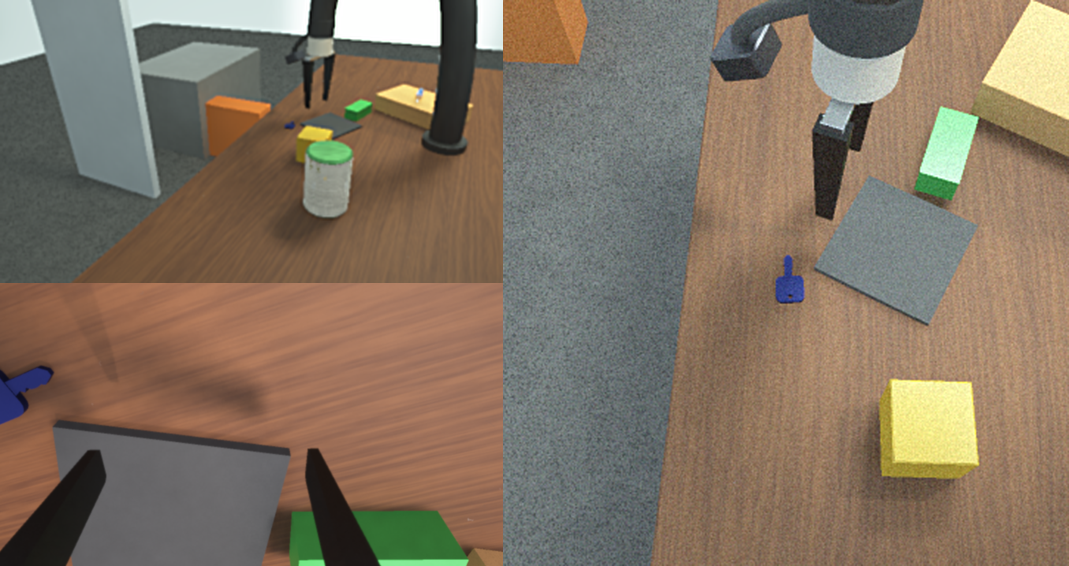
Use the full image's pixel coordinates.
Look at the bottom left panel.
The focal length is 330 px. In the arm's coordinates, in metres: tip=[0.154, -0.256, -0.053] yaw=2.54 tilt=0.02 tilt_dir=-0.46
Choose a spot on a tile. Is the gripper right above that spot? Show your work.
Tile: at (175, 506)
Where the gripper would land: (213, 412)
Offset right in the image ≈ -0.020 m
Offset up in the image ≈ -0.052 m
Image right, in the arm's axes = (cos(yaw), sin(yaw)) = (cos(2.54), sin(2.54)) = (-0.824, 0.566)
Image up, in the arm's axes = (-sin(yaw), cos(yaw)) = (-0.566, -0.824)
Move = offset right · image right + offset up · image up = -0.020 · (-0.824, 0.566) + (-0.052) · (-0.566, -0.824) = (0.046, 0.032) m
Goal = tip + move = (0.154, -0.256) + (0.046, 0.032) = (0.200, -0.224) m
Length of the move = √(0.046² + 0.032²) = 0.056 m
Lined up (within 0.02 m)? 0.056 ≥ 0.02, so no
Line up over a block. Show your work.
Block: at (397, 546)
Where the gripper would land: (213, 412)
Offset right in the image ≈ 0.085 m
Offset up in the image ≈ -0.060 m
Image right, in the arm's axes = (cos(yaw), sin(yaw)) = (cos(2.54), sin(2.54)) = (-0.824, 0.566)
Image up, in the arm's axes = (-sin(yaw), cos(yaw)) = (-0.566, -0.824)
Move = offset right · image right + offset up · image up = 0.085 · (-0.824, 0.566) + (-0.060) · (-0.566, -0.824) = (-0.036, 0.098) m
Goal = tip + move = (0.154, -0.256) + (-0.036, 0.098) = (0.118, -0.158) m
Length of the move = √((-0.036)² + 0.098²) = 0.104 m
Lined up to begin with (within 0.02 m)? 0.104 ≥ 0.02, so no
